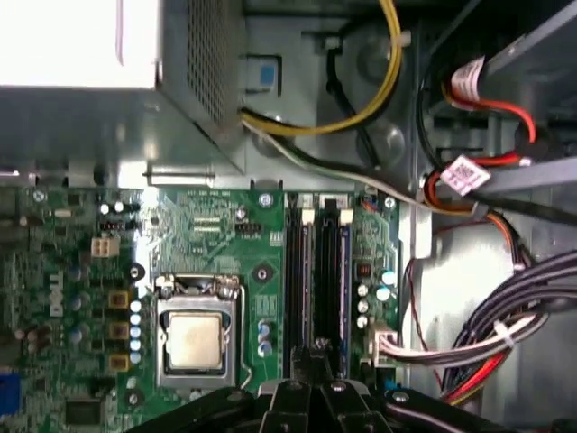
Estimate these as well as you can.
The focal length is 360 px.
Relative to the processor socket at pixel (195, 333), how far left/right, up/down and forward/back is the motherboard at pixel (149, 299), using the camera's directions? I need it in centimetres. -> left by 2.8 cm, then up by 1.8 cm, then forward by 0.4 cm
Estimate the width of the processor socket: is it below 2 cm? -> no
